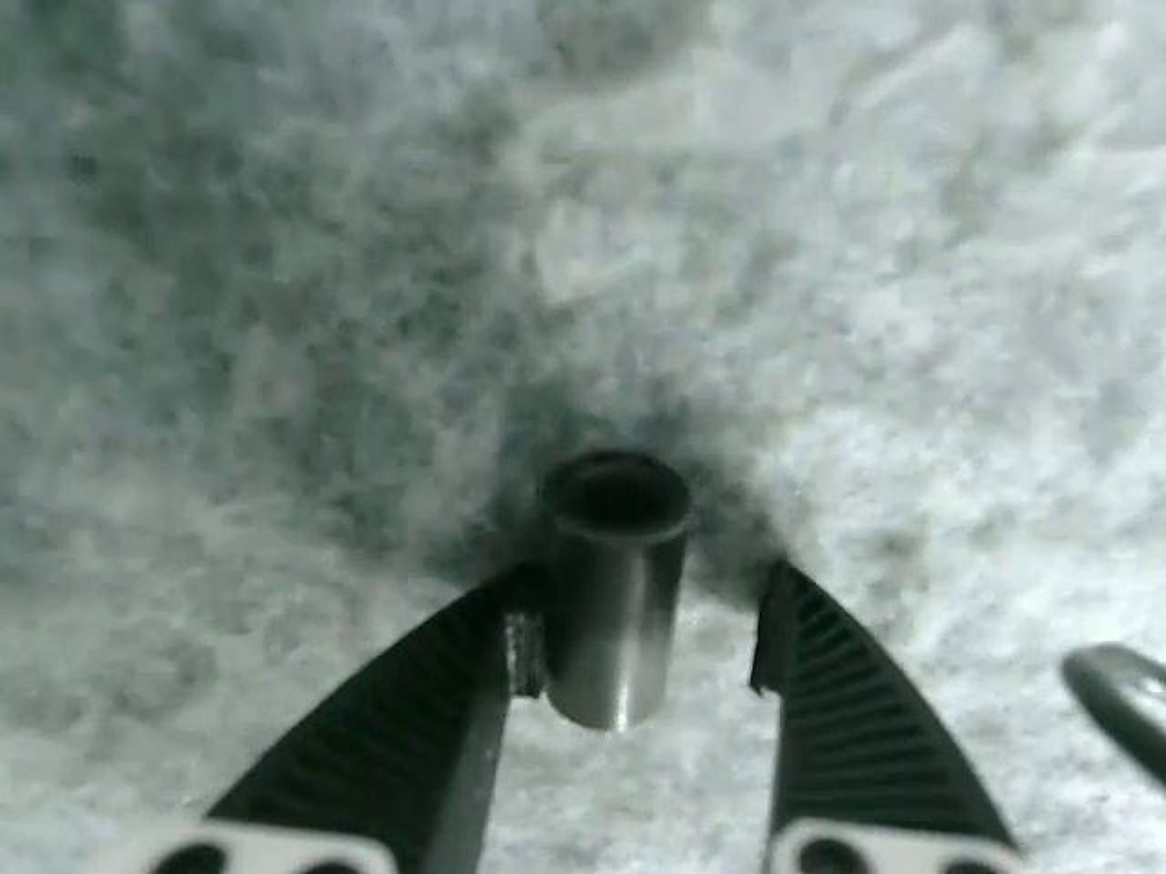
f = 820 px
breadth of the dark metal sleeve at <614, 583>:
1.7 centimetres.
